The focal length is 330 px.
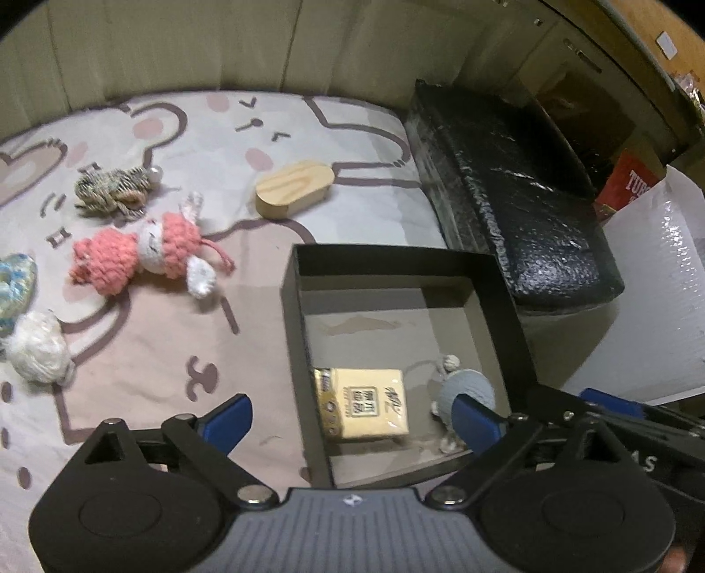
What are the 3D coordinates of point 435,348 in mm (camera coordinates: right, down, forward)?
(81, 25, 309)

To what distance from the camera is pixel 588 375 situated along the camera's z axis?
1.439 feet

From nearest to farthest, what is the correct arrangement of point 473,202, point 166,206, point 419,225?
point 166,206, point 473,202, point 419,225

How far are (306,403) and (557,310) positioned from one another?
0.281m

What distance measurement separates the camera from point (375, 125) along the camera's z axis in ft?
1.358

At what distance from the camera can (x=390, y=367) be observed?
0.943ft

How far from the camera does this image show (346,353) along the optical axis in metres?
0.279

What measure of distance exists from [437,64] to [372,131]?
0.157 m

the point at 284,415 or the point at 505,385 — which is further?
the point at 505,385

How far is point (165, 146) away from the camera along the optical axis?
0.308 metres

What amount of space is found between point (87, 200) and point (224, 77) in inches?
10.32

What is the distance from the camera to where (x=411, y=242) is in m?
0.356

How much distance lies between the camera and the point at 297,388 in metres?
0.239

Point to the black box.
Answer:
(291,335)

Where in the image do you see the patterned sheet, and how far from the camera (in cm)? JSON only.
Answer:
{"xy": [154, 397], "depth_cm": 22.0}

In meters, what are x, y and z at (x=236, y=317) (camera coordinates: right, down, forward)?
(-0.096, -0.005, 0.263)

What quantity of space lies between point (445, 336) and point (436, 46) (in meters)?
0.408

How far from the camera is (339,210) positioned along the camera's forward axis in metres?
0.340

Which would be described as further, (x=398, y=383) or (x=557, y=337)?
(x=557, y=337)
